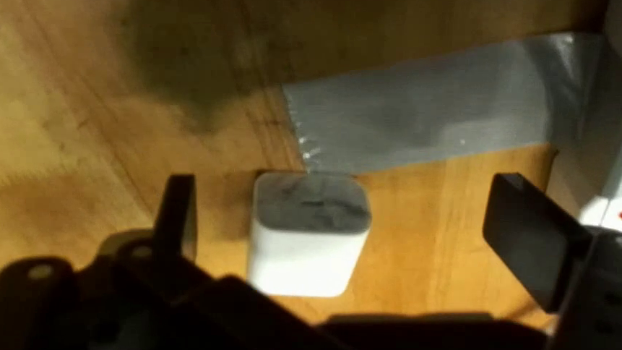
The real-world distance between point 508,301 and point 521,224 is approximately 14.1 cm.
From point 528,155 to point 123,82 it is 14.2 cm.
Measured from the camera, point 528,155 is 19.8 cm away.
